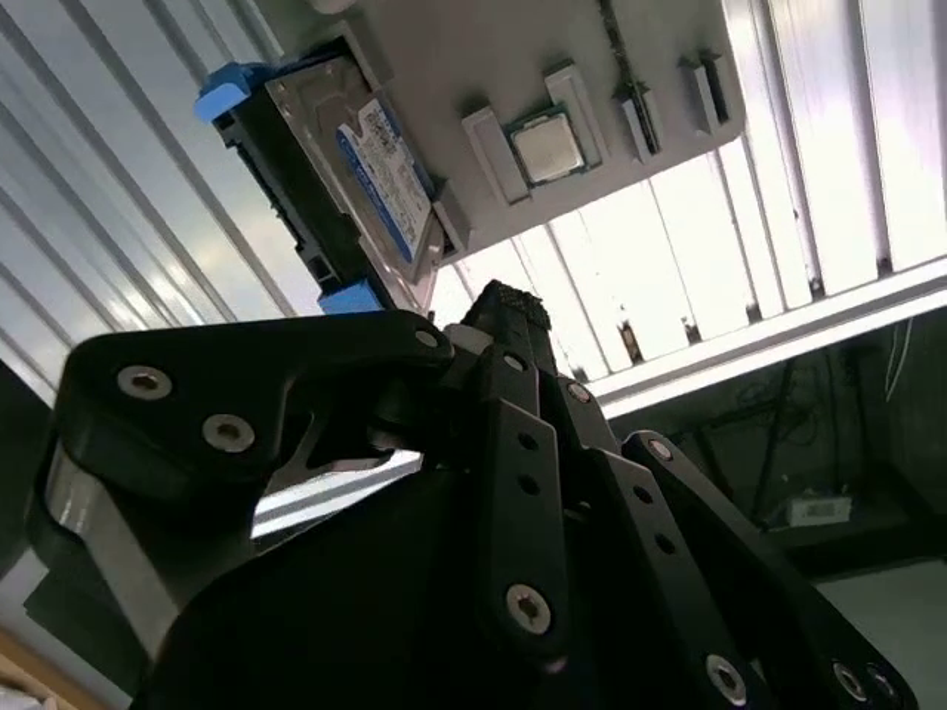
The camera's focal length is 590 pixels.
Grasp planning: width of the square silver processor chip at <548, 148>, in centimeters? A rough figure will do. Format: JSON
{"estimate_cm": 3}
